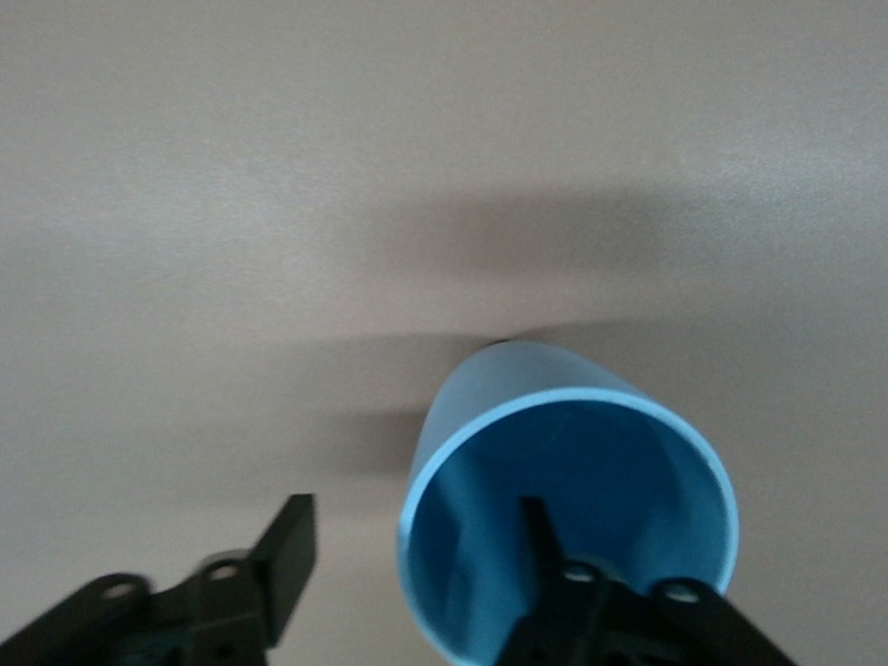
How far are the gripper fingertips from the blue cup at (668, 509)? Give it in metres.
0.075 m
